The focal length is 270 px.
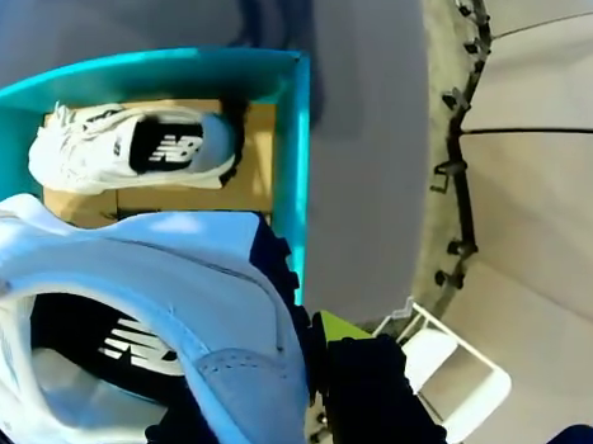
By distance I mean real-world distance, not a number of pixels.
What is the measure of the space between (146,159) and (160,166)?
0.80 inches

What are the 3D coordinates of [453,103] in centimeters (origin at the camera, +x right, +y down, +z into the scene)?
(83.4, -61.7, 114.0)

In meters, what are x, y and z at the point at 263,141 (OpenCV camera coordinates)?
(-0.041, -0.099, 0.320)

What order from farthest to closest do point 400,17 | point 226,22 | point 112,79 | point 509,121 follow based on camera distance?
point 509,121, point 400,17, point 226,22, point 112,79

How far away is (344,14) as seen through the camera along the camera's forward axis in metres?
0.303

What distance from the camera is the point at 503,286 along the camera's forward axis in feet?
3.455

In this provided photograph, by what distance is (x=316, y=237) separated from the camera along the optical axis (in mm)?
367

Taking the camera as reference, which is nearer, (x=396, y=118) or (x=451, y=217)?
(x=396, y=118)

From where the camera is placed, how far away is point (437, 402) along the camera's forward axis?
1034 millimetres

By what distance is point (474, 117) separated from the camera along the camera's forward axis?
3.376 ft

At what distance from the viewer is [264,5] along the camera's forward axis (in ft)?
0.921

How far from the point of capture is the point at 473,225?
4.136 feet

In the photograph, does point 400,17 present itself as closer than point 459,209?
Yes

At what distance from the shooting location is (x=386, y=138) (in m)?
0.357

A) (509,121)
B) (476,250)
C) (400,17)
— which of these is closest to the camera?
(400,17)

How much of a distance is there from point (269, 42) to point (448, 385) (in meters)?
1.560

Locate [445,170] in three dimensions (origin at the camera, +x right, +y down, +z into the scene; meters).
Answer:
(0.747, -0.251, 1.185)

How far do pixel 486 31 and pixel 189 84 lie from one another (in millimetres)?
1929

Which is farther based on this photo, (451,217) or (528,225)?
(451,217)

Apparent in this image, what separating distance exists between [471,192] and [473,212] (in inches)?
4.77

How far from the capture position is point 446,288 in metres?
1.415

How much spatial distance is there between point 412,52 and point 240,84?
0.944 feet

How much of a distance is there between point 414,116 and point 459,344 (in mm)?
1196
